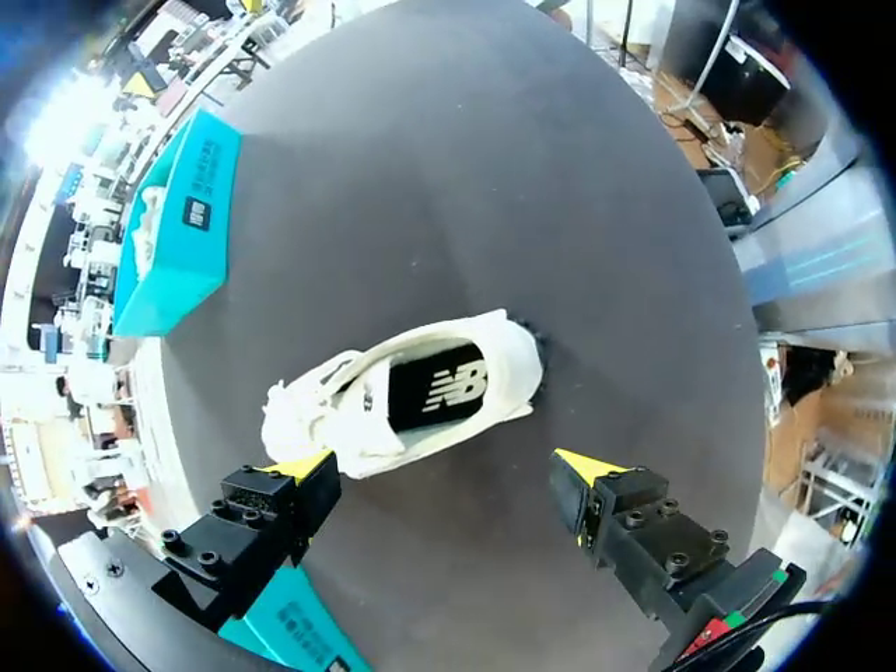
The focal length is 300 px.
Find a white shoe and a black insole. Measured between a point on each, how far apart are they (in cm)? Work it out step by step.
White shoe: pixel (402, 391), depth ≈ 23.8 cm
Black insole: pixel (440, 388), depth ≈ 23.0 cm
Offset in the image plane ≈ 3.1 cm
Depth offset = 23.8 − 23.0 = 0.8 cm
Total distance = √(offset in the image plane² + depth offset²) = √(3.1² + 0.8²) = 3.2 cm
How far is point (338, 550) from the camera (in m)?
0.295
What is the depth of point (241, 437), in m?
0.339
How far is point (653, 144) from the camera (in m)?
0.221
